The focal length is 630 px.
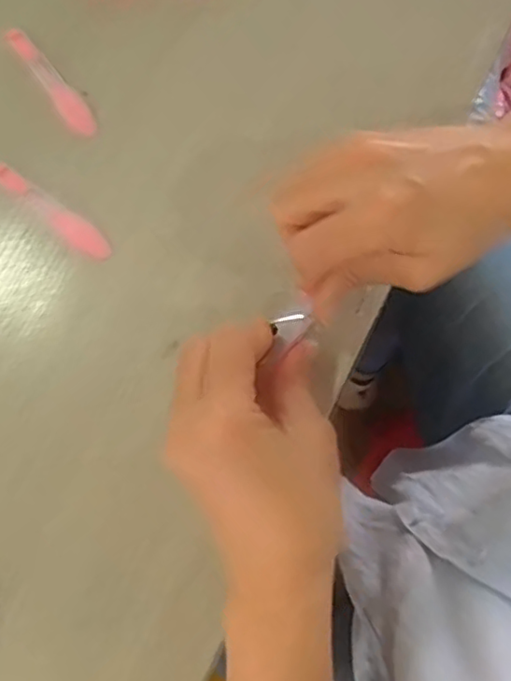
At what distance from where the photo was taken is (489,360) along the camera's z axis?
50.3cm

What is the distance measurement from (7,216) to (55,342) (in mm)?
77

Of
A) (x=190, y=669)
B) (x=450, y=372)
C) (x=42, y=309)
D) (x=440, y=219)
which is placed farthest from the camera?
(x=450, y=372)

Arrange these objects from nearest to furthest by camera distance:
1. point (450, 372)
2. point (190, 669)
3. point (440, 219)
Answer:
point (440, 219) → point (190, 669) → point (450, 372)

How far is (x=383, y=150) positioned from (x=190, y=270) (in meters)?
0.128

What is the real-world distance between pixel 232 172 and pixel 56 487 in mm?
187

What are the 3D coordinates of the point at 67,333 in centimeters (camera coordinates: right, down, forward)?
(-9.7, -0.4, 33.0)

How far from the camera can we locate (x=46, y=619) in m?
0.306

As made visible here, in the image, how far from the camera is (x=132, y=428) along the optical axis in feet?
1.051

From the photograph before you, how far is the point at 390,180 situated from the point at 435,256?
1.53 inches

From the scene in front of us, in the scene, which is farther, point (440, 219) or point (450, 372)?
point (450, 372)

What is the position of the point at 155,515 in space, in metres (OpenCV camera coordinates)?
(-0.049, 0.085, 0.312)

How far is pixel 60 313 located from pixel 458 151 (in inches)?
8.26

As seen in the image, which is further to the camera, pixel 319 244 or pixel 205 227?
pixel 205 227

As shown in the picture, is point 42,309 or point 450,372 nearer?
point 42,309

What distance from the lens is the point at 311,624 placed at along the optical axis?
0.801 ft

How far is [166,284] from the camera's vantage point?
33.5 cm

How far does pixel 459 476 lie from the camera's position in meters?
0.407

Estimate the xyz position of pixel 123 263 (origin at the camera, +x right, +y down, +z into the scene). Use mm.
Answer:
(-70, -41, 339)

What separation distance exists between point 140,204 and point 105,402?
0.356ft

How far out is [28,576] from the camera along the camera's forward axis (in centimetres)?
31.1

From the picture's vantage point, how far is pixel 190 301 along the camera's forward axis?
0.330m

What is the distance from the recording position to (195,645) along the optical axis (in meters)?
0.303
